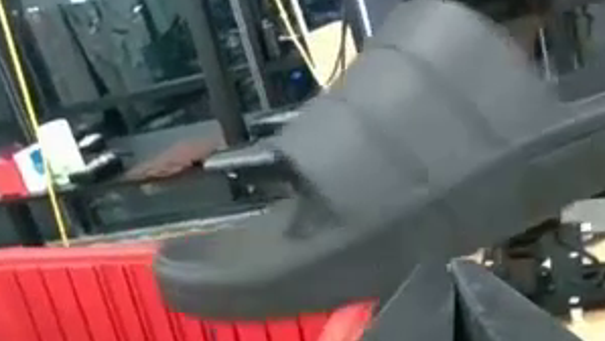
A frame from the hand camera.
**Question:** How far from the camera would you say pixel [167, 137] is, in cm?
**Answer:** 296.5

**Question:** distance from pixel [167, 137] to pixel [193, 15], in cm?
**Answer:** 170.5

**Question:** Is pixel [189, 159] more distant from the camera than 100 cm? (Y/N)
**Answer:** Y

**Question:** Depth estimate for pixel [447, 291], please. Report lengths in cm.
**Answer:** 9.0

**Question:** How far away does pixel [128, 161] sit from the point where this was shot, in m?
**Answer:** 2.644

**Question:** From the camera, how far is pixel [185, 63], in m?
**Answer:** 4.209

